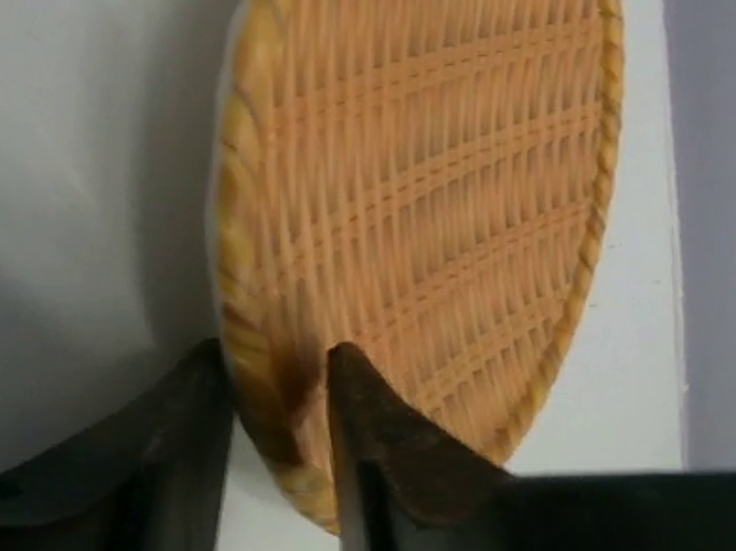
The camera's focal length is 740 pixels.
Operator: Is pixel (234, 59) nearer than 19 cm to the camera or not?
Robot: Yes
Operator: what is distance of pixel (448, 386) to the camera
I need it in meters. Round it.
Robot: Approximately 0.20 m
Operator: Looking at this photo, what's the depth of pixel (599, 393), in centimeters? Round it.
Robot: Approximately 37 cm
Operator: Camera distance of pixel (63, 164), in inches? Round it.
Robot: Approximately 4 in
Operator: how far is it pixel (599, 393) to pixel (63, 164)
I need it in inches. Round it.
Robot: Approximately 12 in
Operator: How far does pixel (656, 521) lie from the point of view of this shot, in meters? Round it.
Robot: Approximately 0.03 m
